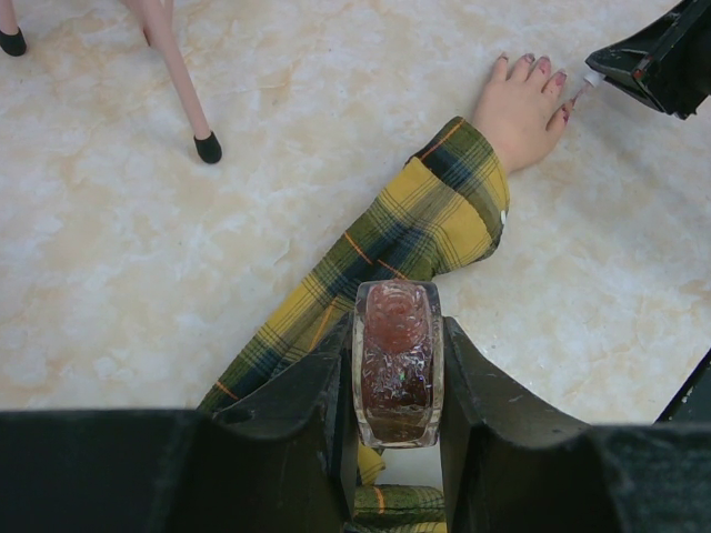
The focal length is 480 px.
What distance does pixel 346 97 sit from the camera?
474mm

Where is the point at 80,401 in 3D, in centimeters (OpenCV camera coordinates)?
(-19.5, 9.6, 35.7)

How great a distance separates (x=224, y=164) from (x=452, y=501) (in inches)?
15.54

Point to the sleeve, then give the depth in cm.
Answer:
(409,222), 37.0 cm

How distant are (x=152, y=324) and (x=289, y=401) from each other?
0.331m

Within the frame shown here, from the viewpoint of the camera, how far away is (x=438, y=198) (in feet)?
1.214

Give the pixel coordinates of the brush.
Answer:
(583,88)

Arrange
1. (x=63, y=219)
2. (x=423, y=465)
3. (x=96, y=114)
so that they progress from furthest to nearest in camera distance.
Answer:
(x=96, y=114)
(x=63, y=219)
(x=423, y=465)

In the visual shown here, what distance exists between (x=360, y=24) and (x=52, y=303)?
1.285 feet

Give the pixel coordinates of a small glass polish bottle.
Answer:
(397, 360)

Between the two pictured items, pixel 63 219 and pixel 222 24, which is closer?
pixel 63 219

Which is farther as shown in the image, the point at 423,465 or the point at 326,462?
the point at 423,465

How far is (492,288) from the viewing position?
405mm

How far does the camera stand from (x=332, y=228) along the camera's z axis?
16.50 inches

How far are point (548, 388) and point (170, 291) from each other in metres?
0.311

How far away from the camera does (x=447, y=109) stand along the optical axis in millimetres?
476

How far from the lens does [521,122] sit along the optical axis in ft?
1.390

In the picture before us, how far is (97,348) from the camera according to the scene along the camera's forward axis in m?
0.372

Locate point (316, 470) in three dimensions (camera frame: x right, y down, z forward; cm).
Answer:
(-0.6, 3.0, 7.0)

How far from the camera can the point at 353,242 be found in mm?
364
